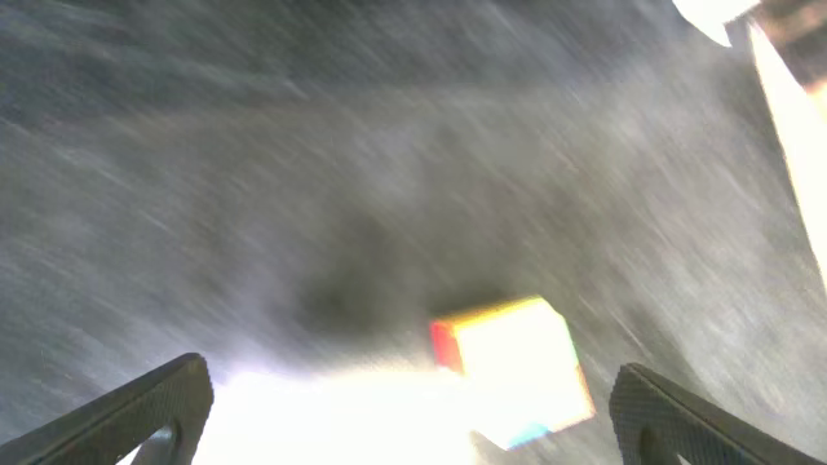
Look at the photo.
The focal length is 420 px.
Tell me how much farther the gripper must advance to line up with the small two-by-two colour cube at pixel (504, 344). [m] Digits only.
0.097
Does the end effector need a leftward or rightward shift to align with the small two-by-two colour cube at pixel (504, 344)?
right
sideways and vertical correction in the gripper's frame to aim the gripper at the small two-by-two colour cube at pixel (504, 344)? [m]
right: 0.047, down: 0.081
